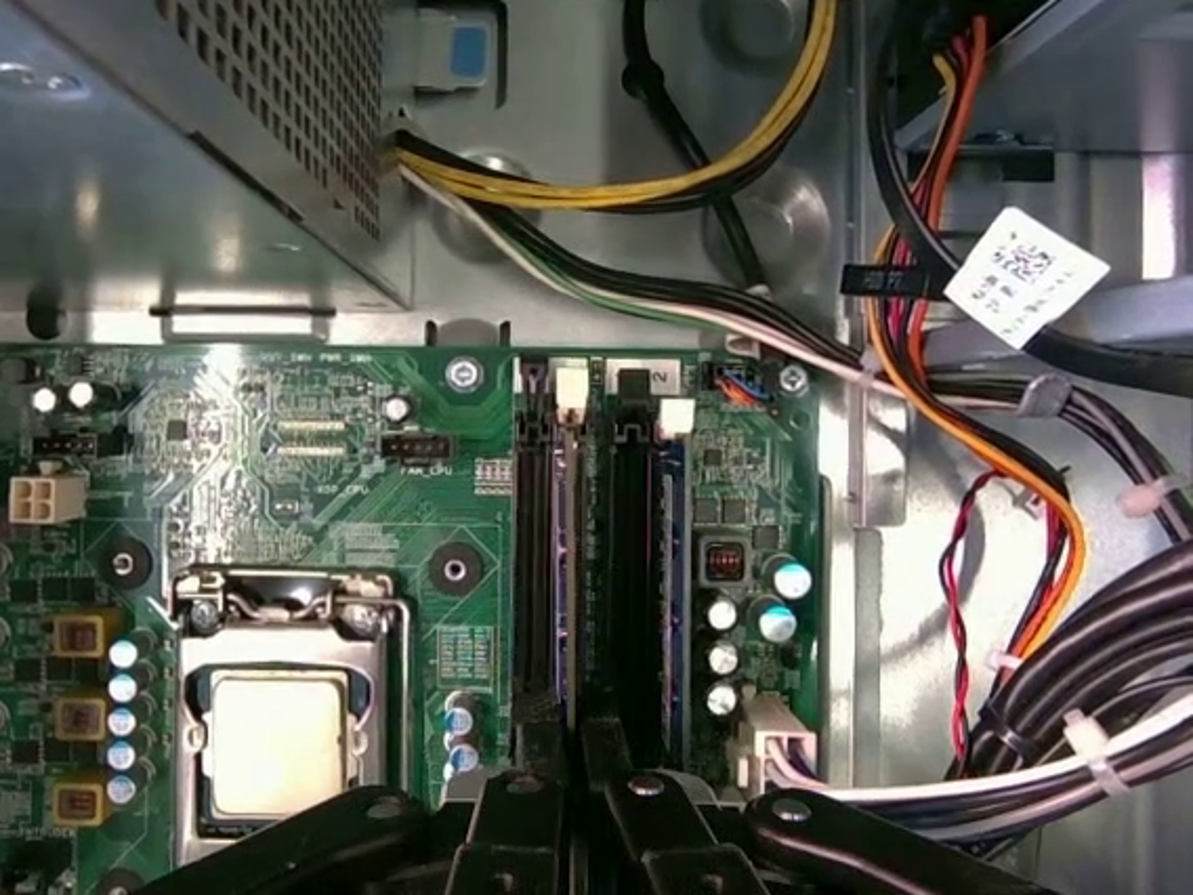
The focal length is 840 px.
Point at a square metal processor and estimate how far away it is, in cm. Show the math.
Position in the image: (276, 757)
Edge pixels: (208, 743), (345, 743)
Apparent size = 345 - 208 = 137 px
Real size ≈ 3.0 cm
Depth = focal length · real size / apparent size = 840 · 3.0 / 137 = 18.4 cm
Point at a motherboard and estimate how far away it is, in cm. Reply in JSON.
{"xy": [181, 591], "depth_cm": 18.3}
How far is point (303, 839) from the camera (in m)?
0.098
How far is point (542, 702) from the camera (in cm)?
14.7
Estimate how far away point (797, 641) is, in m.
0.178
